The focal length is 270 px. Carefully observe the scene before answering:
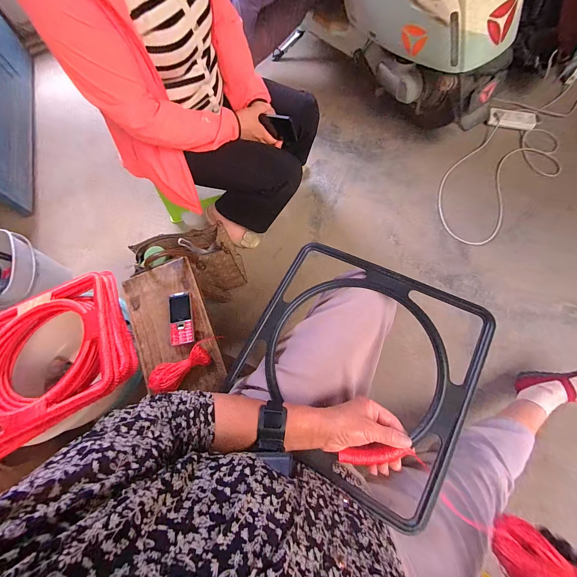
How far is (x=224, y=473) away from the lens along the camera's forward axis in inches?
10.23

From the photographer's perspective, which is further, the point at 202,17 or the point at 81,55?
the point at 202,17

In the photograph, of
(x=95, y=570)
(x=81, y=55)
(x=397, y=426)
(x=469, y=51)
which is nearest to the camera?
(x=95, y=570)

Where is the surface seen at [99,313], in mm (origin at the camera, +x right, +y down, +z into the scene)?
(-447, 59, 647)

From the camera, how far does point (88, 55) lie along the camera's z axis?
506mm

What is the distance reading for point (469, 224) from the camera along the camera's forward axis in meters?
0.97

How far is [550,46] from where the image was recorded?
3.383 feet

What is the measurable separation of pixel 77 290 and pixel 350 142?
3.804ft

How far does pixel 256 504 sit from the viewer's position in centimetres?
23.7

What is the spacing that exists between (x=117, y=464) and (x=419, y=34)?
4.022ft

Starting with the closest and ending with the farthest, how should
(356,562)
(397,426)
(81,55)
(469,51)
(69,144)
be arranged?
(356,562) < (397,426) < (81,55) < (469,51) < (69,144)

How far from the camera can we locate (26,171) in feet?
4.09

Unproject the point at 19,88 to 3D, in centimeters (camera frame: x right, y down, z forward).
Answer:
(-140.6, -104.9, 142.9)

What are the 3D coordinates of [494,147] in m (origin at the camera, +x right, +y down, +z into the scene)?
(0.851, -0.581, 1.127)

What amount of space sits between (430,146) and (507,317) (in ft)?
2.52

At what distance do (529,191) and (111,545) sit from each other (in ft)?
4.55

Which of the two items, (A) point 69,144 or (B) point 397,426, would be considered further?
(A) point 69,144

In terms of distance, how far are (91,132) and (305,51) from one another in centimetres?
130.6

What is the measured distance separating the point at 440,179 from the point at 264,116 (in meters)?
0.77

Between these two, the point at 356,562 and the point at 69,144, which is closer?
the point at 356,562

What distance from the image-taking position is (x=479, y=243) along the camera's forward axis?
95.7cm

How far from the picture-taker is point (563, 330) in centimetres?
85.5

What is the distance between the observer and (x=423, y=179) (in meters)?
1.11
